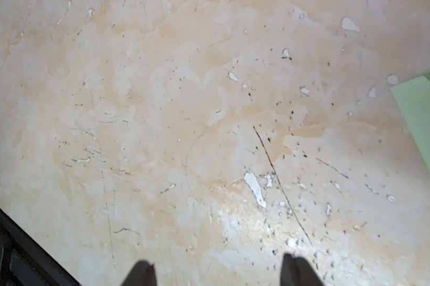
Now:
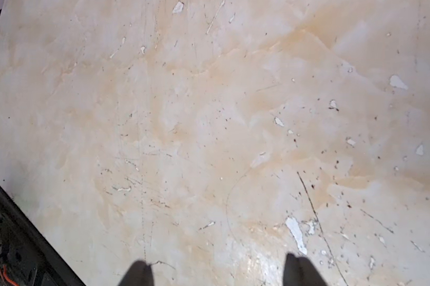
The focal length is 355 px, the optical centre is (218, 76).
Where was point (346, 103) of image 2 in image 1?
[299, 51]
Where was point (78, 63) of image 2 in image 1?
[25, 33]
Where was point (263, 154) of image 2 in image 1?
[218, 111]
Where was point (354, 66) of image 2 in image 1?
[306, 11]
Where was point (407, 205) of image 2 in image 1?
[361, 149]
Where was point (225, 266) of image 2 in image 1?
[188, 227]
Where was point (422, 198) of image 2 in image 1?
[375, 141]
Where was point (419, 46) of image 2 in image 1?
out of view
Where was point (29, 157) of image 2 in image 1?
out of view
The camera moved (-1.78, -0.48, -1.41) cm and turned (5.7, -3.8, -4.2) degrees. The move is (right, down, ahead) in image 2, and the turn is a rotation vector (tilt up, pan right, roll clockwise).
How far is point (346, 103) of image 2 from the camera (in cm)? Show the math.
Same point in image 1: (299, 51)
Lens distortion: small
With the camera's turn undone = (299, 51) rotated by (-5.7, 3.8, 4.2) degrees = (324, 93)
Shift in x = 324 - 346 = -22 px
Pixels from centre = 324 - 218 = 106 px
Depth = (focal length * move right - pixels from centre * move ahead) / shift = (355 * (-1.78) - 106 * (-1.41)) / (-22) = (-631.9 - (-149.46)) / (-22) = -482.44 / (-22) = 21.9 cm
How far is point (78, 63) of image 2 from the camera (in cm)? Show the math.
Same point in image 1: (25, 33)
Lens distortion: small
With the camera's turn undone = (25, 33) rotated by (-5.7, 3.8, 4.2) degrees = (58, 57)
Shift in x = 58 - 78 = -20 px
Pixels from centre = 58 - 218 = -160 px
Depth = (focal length * move right - pixels from centre * move ahead) / shift = (355 * (-1.78) - (-160) * (-1.41)) / (-20) = (-631.9 - 225.6) / (-20) = -857.5 / (-20) = 42.9 cm
